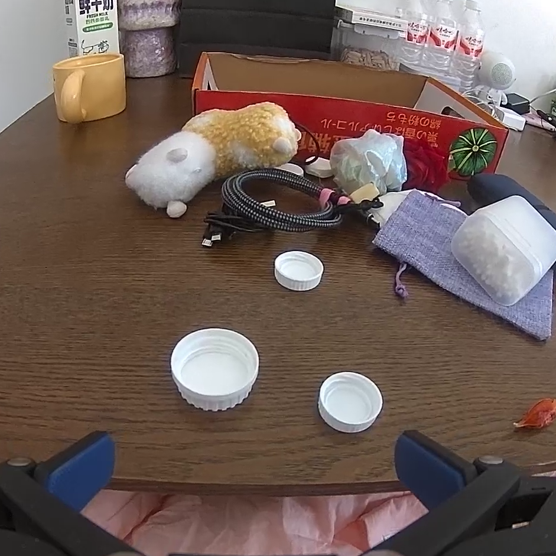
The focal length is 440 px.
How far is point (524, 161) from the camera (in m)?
0.526
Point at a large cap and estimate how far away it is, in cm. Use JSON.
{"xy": [215, 367], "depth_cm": 20.9}
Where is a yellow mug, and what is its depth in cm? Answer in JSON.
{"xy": [90, 87], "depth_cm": 45.3}
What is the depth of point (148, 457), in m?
0.183
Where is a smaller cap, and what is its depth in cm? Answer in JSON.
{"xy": [350, 402], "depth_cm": 20.5}
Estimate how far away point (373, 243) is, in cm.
29.5
